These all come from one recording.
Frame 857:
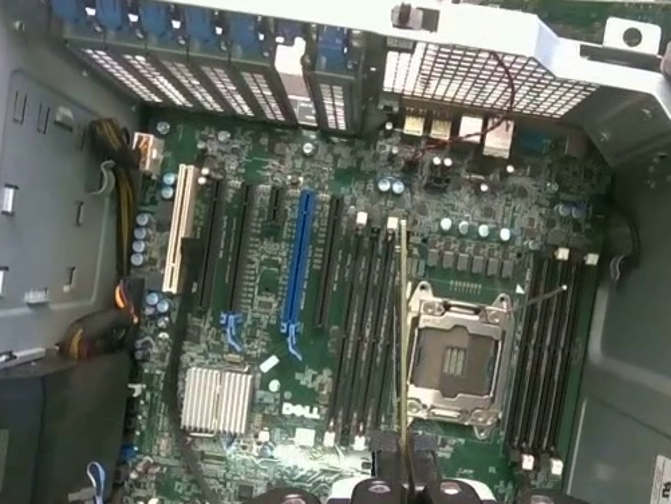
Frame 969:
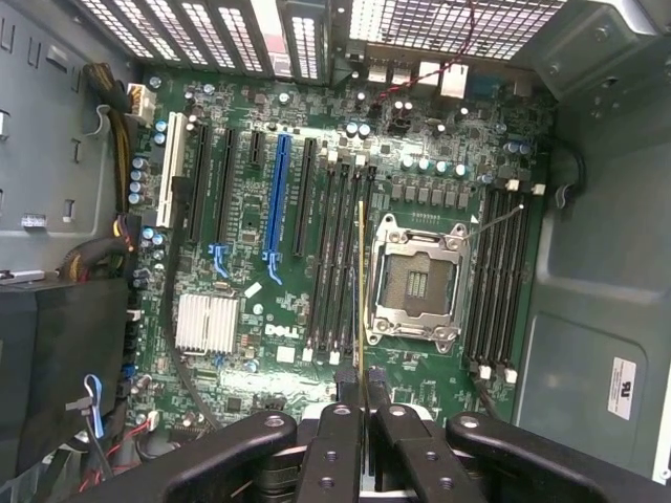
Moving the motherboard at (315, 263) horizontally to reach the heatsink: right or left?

left

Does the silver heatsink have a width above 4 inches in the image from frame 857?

No

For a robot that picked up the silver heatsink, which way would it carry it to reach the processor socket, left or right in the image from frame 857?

right

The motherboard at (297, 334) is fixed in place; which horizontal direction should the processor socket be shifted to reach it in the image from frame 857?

left

